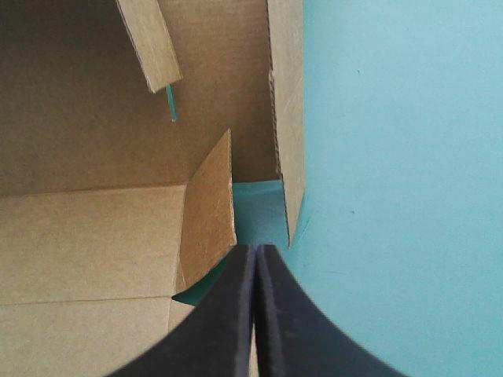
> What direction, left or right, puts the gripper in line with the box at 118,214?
Left.
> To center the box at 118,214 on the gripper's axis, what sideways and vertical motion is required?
Go 11.9 cm left and 8.5 cm down.
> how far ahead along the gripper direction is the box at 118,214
Something like 20.6 cm.
